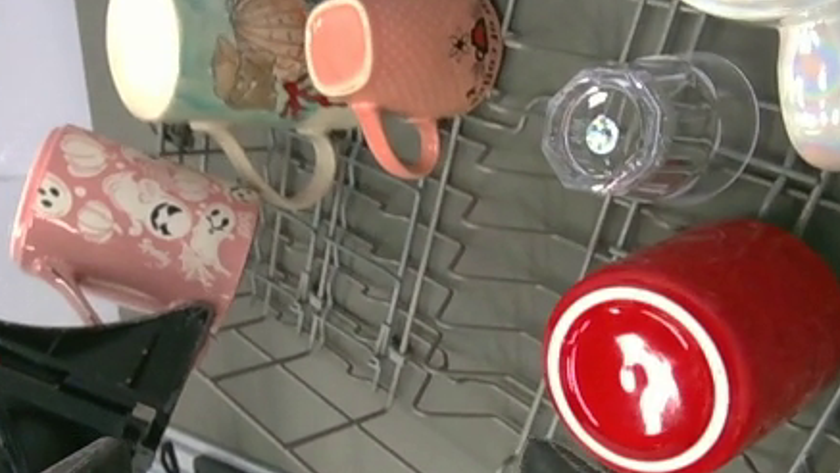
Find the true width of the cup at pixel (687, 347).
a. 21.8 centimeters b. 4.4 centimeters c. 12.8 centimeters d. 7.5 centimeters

d

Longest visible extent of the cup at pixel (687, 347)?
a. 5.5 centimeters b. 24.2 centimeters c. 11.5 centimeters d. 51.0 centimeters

c

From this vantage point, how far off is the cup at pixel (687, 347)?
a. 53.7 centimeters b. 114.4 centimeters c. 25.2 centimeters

c

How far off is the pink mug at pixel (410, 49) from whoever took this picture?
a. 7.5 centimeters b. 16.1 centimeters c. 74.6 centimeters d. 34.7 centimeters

d

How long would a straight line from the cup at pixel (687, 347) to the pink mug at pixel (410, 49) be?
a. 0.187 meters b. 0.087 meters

a

